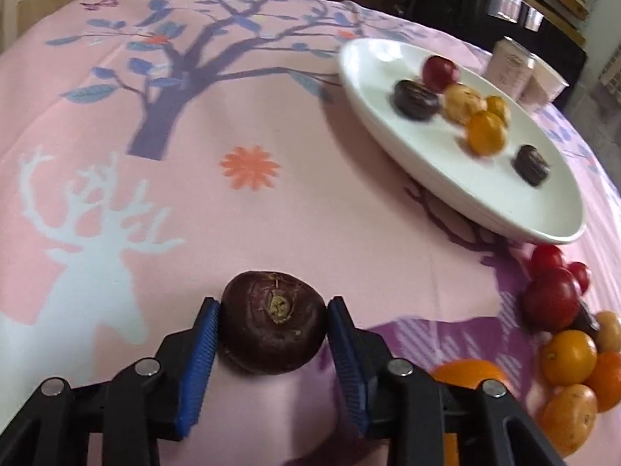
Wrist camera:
To keep a napkin apart from the white oval plate at <549, 209>, which side of the photo, right or left, should it be placed on?
Answer:
Left
For someone behind the camera facing the same way, is the pink tree-and-deer patterned cloth at <161, 143> on their right-hand side?
Answer:
No
